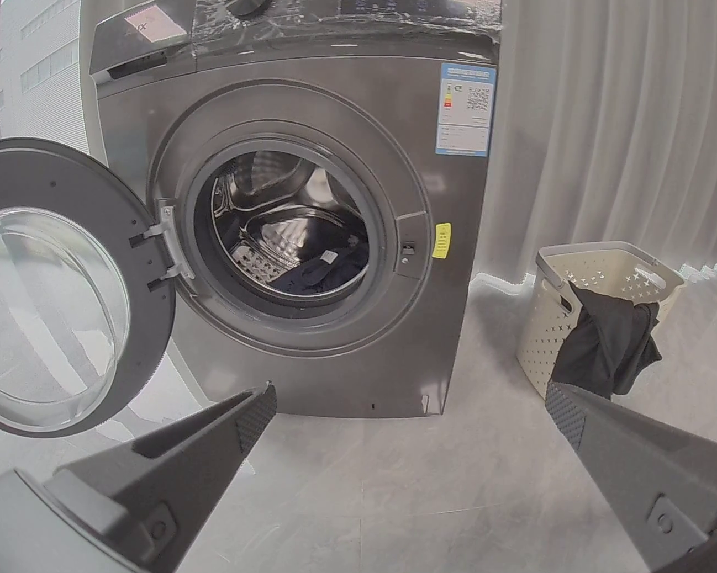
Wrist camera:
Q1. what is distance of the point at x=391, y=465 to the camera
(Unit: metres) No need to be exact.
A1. ~0.58 m.

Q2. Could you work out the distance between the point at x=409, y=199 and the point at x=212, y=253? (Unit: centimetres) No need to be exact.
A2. ~35 cm.

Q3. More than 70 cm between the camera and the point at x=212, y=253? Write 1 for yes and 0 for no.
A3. 0

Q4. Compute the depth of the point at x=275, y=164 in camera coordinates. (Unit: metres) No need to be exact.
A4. ~0.64 m.

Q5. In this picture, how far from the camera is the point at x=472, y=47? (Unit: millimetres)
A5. ~236 mm.

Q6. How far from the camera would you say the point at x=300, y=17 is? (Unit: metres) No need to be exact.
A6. ~0.23 m.

